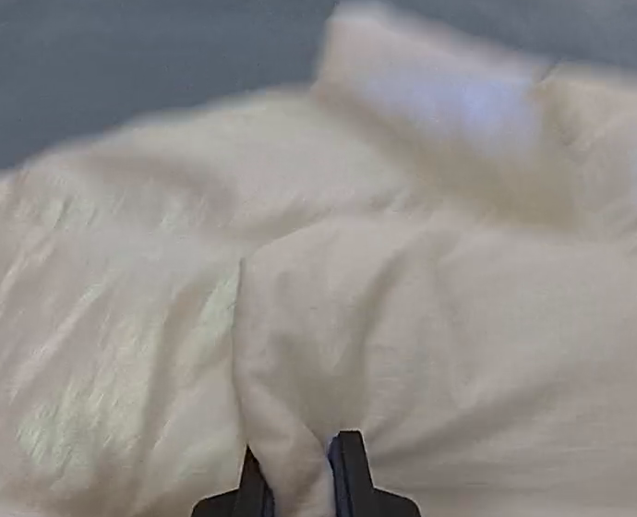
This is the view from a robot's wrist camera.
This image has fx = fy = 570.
What is the Euclidean distance between the cream puffy jacket at (480,328) and the surface at (438,174) (millimeters)? Use a full sentence.
The cream puffy jacket at (480,328) and the surface at (438,174) are 84 millimeters apart.
Estimate the distance that separates the surface at (525,128) and the surface at (238,64). Measure in millimeters. Use a full sentence.
The surface at (525,128) and the surface at (238,64) are 182 millimeters apart.
Is the surface at (63,416) further away from the camera than the surface at (290,426)?
Yes.
Report the depth value at the cream puffy jacket at (480,328). Measure in millimeters. Use a full sentence.
Along the camera's viewing axis, the cream puffy jacket at (480,328) is 139 millimeters out.
The surface at (238,64) or the surface at (534,113), farther from camera? Use a full sentence.
Between the surface at (238,64) and the surface at (534,113), the greater distance from the camera belongs to the surface at (238,64).
Relative to the camera, is the surface at (525,128) farther off than the surface at (96,134)?
No.
In the actual world, the surface at (534,113) is how far from the surface at (290,426) (millimeters)? Use a full sentence.
The vector from the surface at (534,113) to the surface at (290,426) has a length of 161 millimeters.
